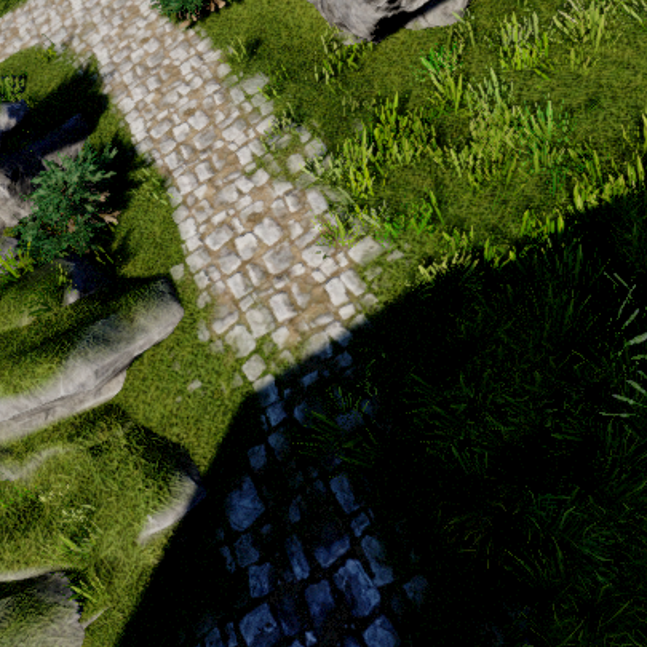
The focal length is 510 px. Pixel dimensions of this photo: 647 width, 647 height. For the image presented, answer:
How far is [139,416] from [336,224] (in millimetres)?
3340

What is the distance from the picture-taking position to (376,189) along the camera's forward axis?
633 cm

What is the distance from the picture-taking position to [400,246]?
593 centimetres

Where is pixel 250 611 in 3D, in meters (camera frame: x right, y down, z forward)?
(-0.69, 2.57, 4.86)

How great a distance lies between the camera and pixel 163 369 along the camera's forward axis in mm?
6217

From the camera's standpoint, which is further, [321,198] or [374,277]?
[321,198]

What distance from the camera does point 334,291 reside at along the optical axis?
595cm

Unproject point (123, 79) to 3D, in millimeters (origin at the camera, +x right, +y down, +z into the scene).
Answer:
(-3813, -4685, 9013)

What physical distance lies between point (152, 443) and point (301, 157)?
4158 mm

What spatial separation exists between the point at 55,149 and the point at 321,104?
4.72 meters

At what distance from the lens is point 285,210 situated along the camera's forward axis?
6.63 metres

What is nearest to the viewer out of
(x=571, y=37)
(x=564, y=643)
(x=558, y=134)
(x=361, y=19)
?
(x=564, y=643)

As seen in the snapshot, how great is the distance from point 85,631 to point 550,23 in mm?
9036

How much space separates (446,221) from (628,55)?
9.79 feet

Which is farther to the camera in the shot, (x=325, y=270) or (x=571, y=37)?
(x=571, y=37)

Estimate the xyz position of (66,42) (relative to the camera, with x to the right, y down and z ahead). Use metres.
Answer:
(-5.71, -6.27, 10.29)

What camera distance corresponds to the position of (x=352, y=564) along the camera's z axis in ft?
15.6

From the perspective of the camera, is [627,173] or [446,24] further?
[446,24]

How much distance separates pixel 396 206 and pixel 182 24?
19.6 ft

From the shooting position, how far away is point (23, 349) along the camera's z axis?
598 cm

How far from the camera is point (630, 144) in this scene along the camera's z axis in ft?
18.4

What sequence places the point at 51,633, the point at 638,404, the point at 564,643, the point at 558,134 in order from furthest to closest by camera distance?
the point at 558,134 → the point at 51,633 → the point at 638,404 → the point at 564,643

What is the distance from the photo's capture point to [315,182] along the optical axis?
262 inches
